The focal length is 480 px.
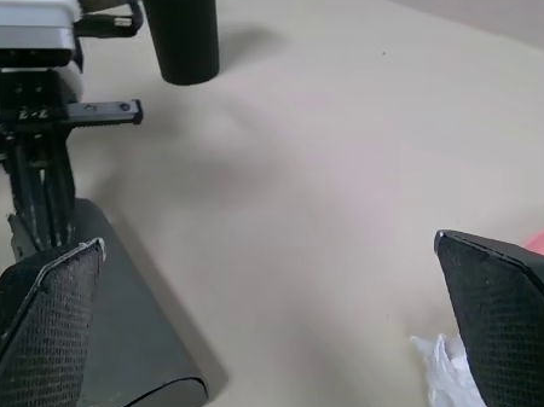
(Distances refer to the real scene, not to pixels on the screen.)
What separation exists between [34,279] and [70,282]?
0.035 ft

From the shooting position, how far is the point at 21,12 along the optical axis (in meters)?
0.228

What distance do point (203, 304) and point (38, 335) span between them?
0.662 ft

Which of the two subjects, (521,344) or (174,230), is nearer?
(521,344)

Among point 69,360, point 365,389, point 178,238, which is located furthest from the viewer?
point 178,238

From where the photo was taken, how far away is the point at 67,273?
78 millimetres

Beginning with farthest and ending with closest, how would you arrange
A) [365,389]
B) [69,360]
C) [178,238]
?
[178,238], [365,389], [69,360]

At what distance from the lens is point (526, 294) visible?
75 mm

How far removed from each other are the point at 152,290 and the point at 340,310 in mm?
107

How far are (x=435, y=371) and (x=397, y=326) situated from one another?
30 millimetres

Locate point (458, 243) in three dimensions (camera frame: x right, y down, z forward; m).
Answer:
(0.036, 0.008, 0.096)

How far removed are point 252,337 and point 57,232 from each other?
0.117 m

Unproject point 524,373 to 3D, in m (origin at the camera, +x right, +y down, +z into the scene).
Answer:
(0.038, 0.026, 0.075)

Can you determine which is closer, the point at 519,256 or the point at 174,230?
the point at 519,256

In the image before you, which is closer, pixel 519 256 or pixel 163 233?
pixel 519 256

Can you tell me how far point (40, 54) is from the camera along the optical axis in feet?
0.769

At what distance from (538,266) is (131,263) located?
0.218m

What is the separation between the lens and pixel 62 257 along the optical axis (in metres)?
0.079

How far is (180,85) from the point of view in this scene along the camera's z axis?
482 mm

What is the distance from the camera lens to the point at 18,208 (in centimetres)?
24.1

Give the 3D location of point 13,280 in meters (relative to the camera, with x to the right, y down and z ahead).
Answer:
(-0.039, 0.012, 0.067)

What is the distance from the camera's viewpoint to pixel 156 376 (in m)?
0.201

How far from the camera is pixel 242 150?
0.384 meters
